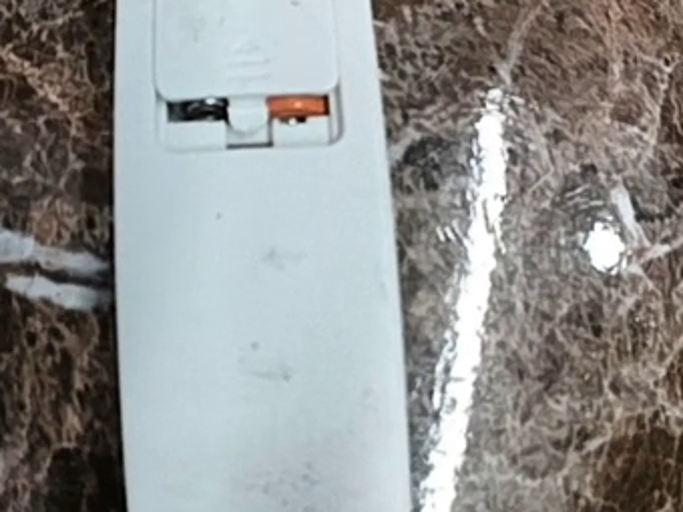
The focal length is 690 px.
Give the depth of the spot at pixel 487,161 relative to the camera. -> about 0.112 metres
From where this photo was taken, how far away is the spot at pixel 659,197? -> about 0.116 metres
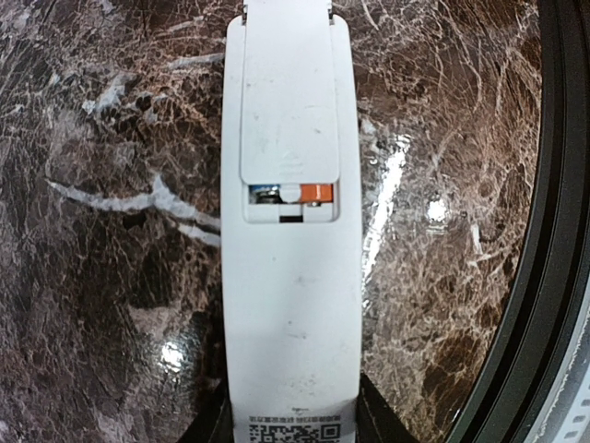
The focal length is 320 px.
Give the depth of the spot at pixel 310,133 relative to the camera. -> about 0.075 metres
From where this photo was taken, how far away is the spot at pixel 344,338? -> about 0.075 metres
